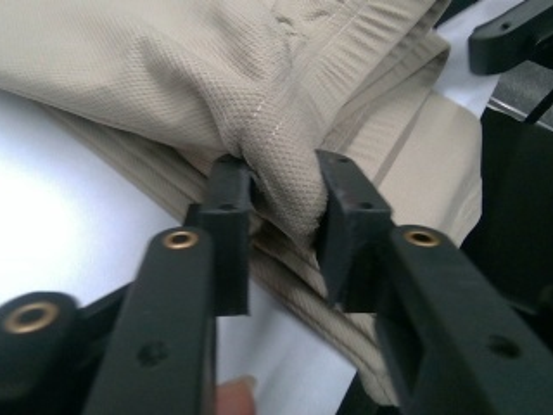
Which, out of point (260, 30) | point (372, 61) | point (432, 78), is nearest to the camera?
point (260, 30)

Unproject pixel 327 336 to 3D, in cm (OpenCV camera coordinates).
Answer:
(1.5, 3.7, 10.9)

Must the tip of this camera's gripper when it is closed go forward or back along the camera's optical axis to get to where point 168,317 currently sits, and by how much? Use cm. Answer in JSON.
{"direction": "back", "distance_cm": 5.3}

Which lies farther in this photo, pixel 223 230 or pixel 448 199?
pixel 448 199

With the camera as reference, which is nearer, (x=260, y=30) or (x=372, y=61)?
(x=260, y=30)

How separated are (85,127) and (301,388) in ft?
0.366

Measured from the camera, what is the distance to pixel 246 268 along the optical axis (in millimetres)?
82

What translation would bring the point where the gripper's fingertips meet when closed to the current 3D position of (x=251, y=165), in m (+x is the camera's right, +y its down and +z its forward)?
(-0.007, -0.006, -0.011)

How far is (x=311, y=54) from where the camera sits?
12.0 cm

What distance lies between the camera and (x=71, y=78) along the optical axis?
10.7 cm

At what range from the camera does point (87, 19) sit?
117mm

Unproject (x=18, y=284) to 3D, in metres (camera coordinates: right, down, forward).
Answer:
(-0.075, 0.022, 0.105)

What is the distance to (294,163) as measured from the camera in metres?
0.093

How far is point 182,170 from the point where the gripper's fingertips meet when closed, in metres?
0.031

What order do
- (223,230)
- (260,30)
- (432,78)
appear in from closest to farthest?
1. (223,230)
2. (260,30)
3. (432,78)

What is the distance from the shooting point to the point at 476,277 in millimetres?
65

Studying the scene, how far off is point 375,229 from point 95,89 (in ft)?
0.281

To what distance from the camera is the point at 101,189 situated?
0.404 ft

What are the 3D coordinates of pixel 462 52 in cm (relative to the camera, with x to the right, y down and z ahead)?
(9.0, -7.5, 18.4)

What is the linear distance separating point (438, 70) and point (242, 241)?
5.15 inches

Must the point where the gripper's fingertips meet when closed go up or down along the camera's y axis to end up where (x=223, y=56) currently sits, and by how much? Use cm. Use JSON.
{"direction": "up", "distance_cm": 3.8}

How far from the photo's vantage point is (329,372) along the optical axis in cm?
10.6

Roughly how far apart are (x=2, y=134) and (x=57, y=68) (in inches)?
1.56

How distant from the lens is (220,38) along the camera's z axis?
4.24 inches

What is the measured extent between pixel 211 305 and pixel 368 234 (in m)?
0.036

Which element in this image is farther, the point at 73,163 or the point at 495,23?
the point at 495,23

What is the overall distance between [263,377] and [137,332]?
0.060m
